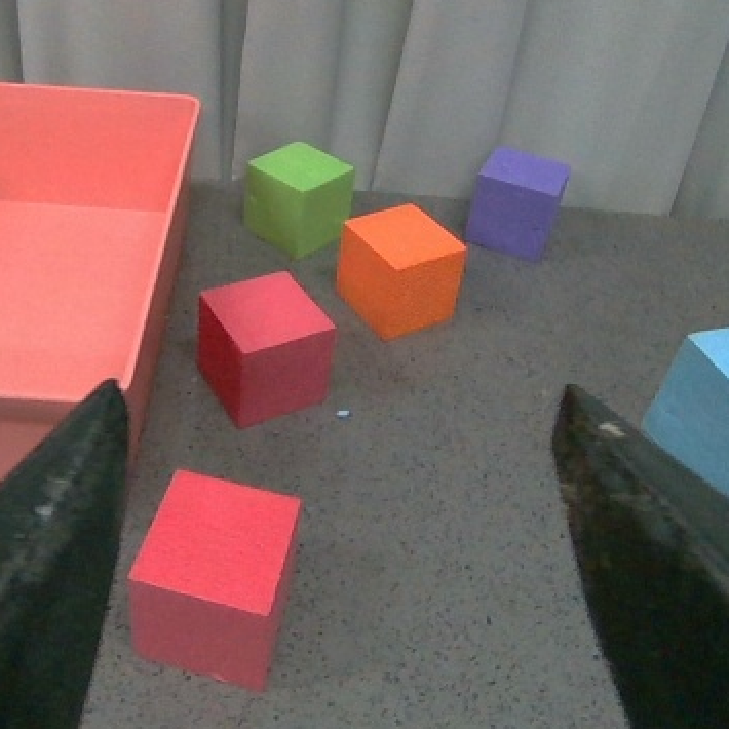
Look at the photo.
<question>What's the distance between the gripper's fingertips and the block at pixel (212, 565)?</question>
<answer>roughly 0.253 meters</answer>
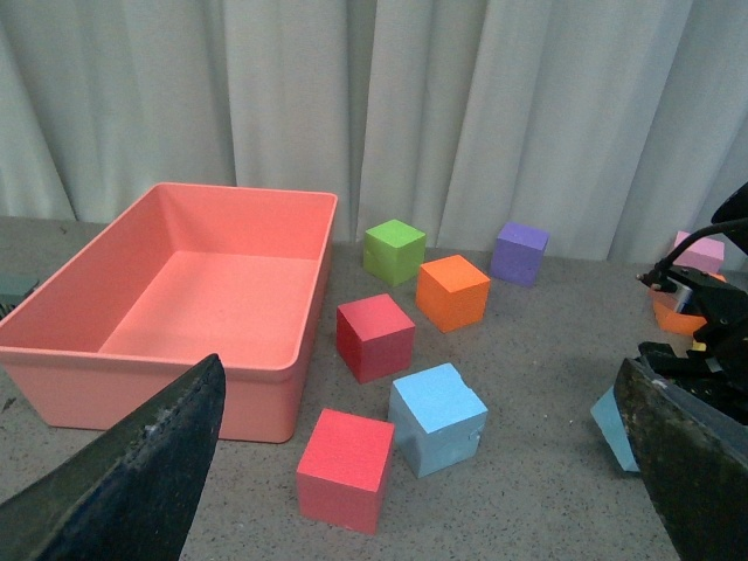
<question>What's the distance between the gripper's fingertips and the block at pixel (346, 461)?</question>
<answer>roughly 0.252 meters</answer>
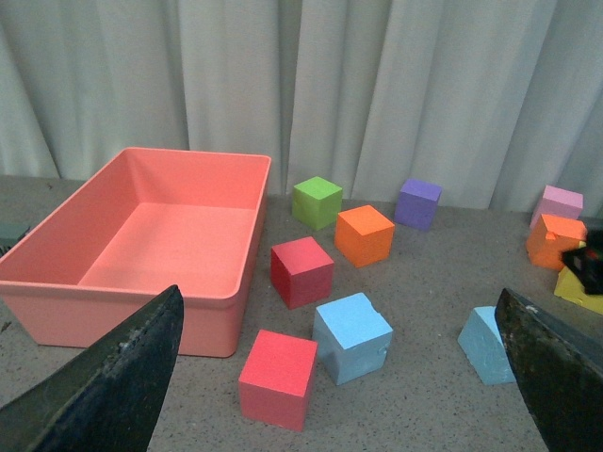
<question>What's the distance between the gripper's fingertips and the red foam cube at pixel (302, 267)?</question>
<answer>roughly 0.348 meters</answer>
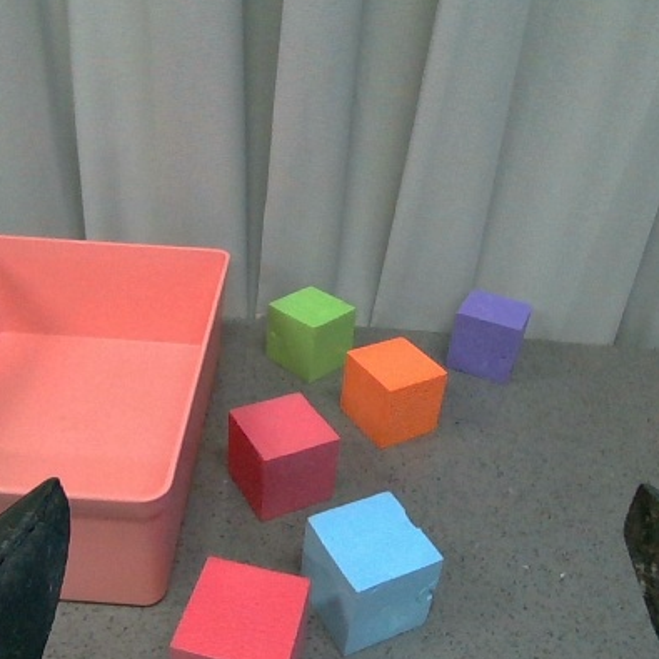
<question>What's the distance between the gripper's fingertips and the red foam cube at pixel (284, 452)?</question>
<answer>roughly 0.345 meters</answer>
